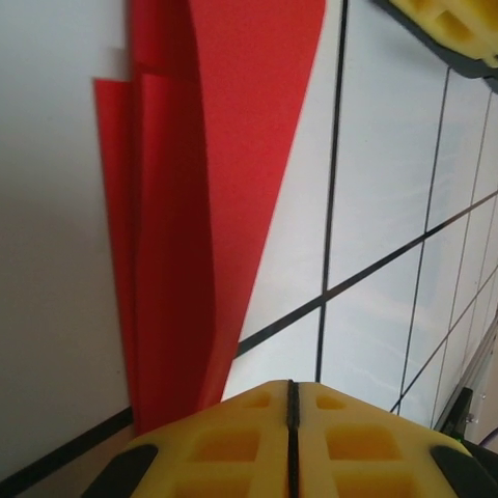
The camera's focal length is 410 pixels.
wrist-cam gripper alignment to the thin red creased paper sheet at (196,132): left: 0.017 m, up: 0.059 m
